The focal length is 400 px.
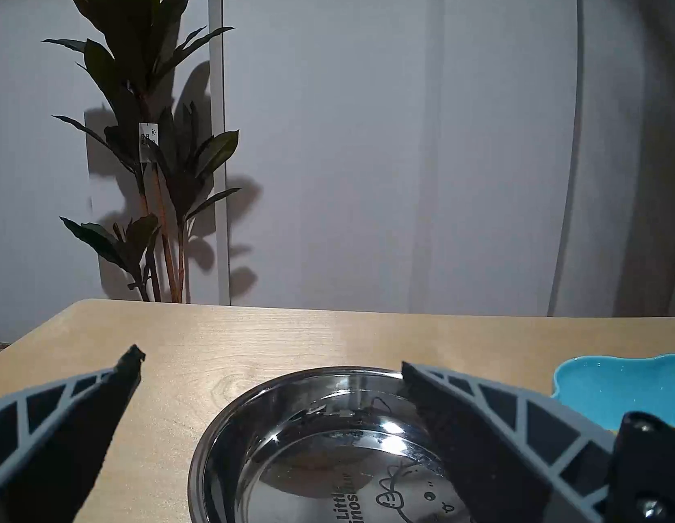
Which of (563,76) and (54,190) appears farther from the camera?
(54,190)

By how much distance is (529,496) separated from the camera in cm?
7.1

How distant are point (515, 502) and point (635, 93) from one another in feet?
6.80

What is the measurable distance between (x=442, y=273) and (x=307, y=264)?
0.55 m

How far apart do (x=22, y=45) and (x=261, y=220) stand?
1299 mm

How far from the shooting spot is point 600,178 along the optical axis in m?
1.65

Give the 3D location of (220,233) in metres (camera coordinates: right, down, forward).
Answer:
(-0.456, -0.114, 1.527)

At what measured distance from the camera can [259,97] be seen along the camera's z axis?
4.910ft

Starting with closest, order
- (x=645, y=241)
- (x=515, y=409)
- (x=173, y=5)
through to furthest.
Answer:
(x=515, y=409)
(x=173, y=5)
(x=645, y=241)

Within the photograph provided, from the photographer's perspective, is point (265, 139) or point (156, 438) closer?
point (156, 438)

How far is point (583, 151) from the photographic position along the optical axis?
5.298ft

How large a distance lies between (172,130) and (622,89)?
1.79 metres

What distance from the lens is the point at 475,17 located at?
1287 mm

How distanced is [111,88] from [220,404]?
1146 millimetres

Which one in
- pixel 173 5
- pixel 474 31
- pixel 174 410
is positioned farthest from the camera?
pixel 474 31

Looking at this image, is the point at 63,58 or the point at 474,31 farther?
the point at 63,58

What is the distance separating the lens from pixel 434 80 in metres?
1.42

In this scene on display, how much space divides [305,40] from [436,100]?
0.54 metres

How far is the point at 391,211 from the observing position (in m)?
1.64

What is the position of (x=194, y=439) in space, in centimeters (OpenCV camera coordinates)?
(-10.2, 13.1, 27.1)

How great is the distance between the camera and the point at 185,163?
50.72 inches

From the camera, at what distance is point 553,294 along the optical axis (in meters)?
1.77

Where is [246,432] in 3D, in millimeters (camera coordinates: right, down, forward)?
(-58, 112, 249)
